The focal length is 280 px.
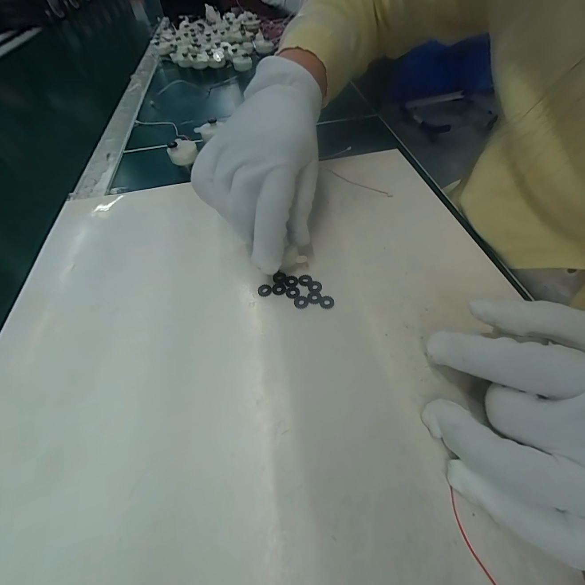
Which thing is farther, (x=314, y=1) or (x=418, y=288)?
(x=314, y=1)

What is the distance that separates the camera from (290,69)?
0.706ft

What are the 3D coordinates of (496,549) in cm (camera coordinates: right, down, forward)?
(9.2, 11.7, 12.5)

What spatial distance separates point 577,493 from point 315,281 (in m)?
0.170

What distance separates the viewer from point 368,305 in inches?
8.03

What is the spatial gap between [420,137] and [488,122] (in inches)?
15.99

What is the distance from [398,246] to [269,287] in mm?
115

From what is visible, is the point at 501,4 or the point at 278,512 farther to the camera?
the point at 501,4

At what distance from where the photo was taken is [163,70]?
21.47 inches

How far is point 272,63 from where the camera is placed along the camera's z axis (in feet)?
0.714

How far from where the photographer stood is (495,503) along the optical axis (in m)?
0.124

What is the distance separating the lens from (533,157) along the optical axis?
0.561 feet

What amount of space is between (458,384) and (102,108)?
5.473 feet

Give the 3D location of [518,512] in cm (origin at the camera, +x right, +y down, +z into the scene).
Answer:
(9.7, 9.5, 11.9)

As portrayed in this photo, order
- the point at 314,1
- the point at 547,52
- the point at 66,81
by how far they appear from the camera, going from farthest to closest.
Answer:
the point at 66,81 > the point at 314,1 > the point at 547,52

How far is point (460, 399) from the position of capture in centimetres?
16.2

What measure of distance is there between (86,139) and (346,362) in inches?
61.72

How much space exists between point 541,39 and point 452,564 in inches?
10.85

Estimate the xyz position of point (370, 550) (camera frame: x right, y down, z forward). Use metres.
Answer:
(0.036, 0.119, 0.127)

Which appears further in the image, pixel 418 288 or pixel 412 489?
pixel 418 288

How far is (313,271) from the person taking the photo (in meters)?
0.225

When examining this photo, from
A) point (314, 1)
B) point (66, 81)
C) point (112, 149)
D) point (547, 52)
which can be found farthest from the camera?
point (66, 81)

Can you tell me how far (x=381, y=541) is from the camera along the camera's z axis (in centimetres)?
12.8
